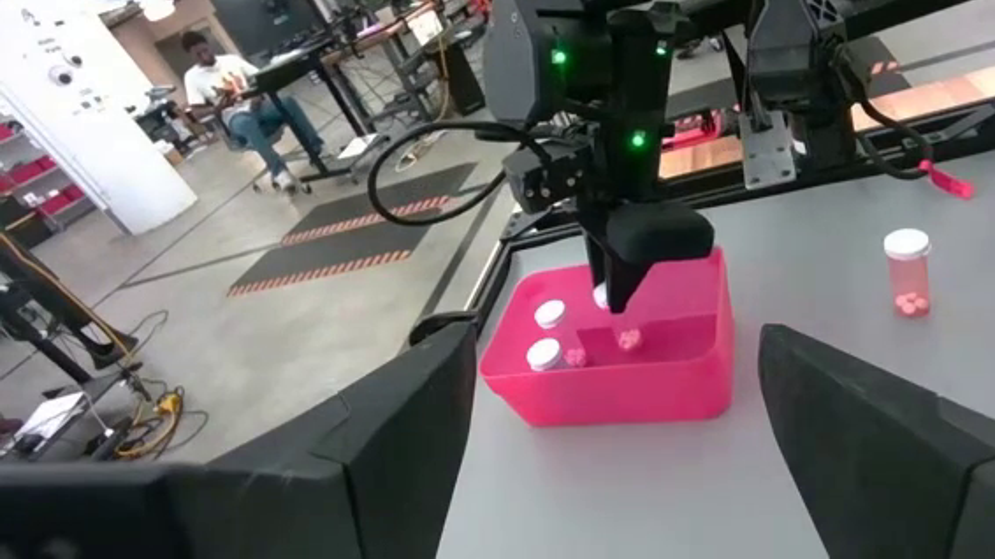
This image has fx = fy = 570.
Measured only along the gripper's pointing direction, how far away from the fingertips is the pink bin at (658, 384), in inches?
9.3 in
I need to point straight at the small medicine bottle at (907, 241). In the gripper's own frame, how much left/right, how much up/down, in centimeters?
Right: 21.6 cm / down: 7.0 cm
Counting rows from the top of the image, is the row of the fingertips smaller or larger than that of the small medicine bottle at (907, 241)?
Larger
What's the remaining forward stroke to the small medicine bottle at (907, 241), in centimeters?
26.1 cm
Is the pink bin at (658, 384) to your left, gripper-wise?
No
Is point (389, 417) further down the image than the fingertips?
Yes
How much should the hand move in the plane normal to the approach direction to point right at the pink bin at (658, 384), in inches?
Right: 2.0 in / down: 6.5 in
